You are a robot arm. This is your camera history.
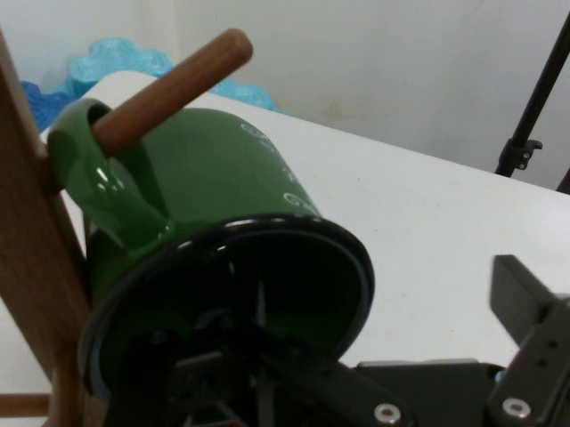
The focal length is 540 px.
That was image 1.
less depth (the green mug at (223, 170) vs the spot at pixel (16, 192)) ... The spot at pixel (16, 192).
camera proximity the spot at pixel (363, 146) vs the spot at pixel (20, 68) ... The spot at pixel (363, 146).
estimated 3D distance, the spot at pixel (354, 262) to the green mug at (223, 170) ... 4.8 cm.
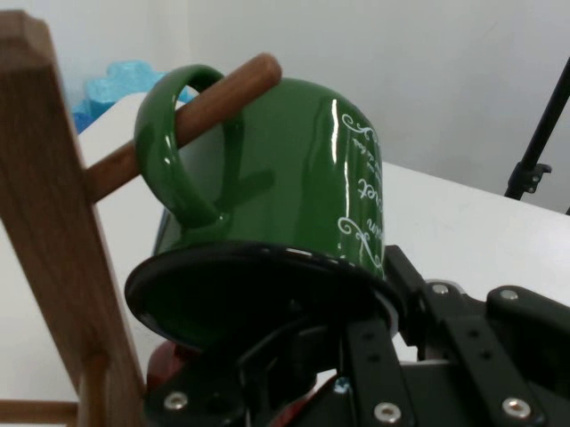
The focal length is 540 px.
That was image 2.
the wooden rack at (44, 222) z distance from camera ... 14.2 cm.
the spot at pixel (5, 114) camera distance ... 12.0 cm.
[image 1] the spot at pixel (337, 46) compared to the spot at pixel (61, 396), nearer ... The spot at pixel (61, 396).
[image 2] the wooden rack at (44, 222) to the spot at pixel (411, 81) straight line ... 89.0 cm.
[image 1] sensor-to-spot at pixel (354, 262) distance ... 16.0 cm.
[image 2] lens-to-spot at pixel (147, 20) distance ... 91.3 cm.
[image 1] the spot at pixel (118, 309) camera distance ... 13.8 cm.
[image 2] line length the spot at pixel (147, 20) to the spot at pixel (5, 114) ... 86.6 cm.
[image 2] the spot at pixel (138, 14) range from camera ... 88.5 cm.
